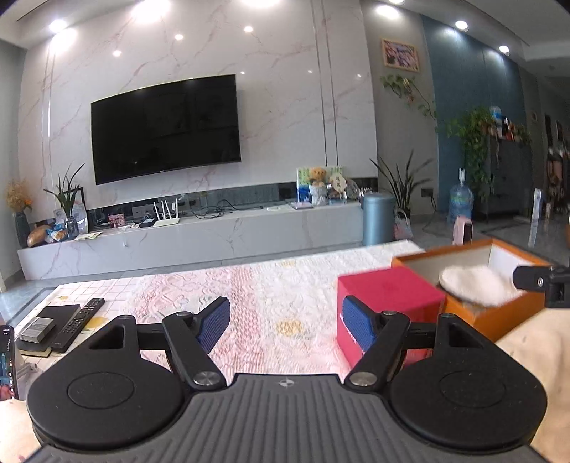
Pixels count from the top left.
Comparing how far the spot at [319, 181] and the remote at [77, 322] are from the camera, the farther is the spot at [319, 181].
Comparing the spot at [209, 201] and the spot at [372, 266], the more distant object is the spot at [209, 201].
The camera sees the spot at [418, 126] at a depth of 2.18 meters.
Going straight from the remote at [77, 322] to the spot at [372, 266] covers 0.74 meters.
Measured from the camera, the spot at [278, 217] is 1.92 meters away.
